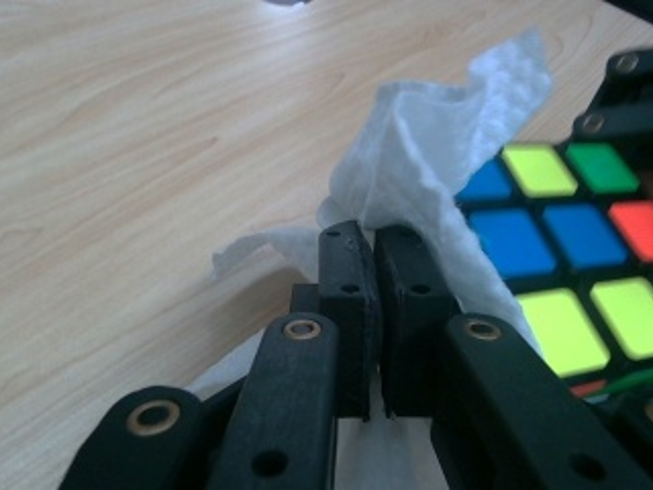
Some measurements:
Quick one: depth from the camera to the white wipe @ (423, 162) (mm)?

Depth: 81 millimetres.

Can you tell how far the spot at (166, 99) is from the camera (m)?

Looks like 0.243 metres.

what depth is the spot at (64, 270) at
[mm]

Estimated at 175 millimetres.

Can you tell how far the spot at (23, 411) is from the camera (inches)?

Close to 5.7 inches.

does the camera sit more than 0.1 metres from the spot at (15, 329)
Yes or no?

Yes

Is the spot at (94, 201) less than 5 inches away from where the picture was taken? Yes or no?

No

